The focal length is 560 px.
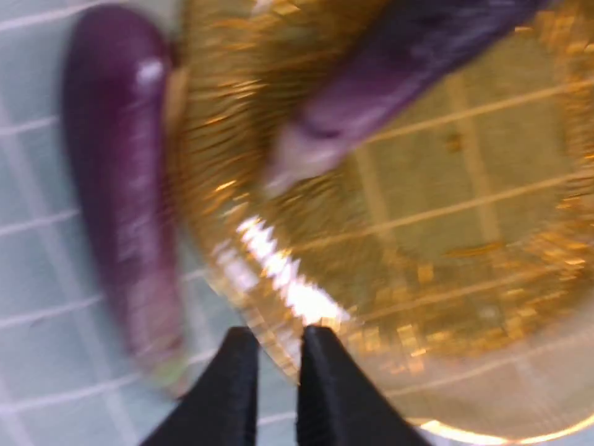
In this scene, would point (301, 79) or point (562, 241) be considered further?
point (562, 241)

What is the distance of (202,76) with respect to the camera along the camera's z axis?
0.206 metres

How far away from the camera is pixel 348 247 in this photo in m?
0.253

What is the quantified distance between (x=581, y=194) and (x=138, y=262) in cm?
19.9

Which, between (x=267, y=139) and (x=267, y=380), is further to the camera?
(x=267, y=380)

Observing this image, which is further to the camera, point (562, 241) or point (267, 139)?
point (562, 241)

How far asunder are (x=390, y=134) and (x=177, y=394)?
0.492 feet

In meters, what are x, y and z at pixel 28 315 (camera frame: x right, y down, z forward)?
(-0.119, 0.041, 0.242)

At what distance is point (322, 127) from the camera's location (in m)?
0.214

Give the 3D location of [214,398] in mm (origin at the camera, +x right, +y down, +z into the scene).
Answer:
(-13, 27, 85)

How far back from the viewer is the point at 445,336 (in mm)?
265

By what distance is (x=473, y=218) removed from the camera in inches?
10.17

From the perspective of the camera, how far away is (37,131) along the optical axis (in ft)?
0.754

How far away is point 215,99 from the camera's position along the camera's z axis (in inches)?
8.46

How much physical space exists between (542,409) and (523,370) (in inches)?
0.93

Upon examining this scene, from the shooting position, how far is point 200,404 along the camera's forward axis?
8.3 centimetres

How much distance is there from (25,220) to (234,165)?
94 millimetres

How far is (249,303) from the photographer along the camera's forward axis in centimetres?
21.8

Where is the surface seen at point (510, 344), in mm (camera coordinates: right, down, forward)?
(100, 57, 269)

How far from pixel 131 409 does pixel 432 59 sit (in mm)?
198

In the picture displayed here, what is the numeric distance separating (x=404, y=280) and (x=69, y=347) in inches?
6.08
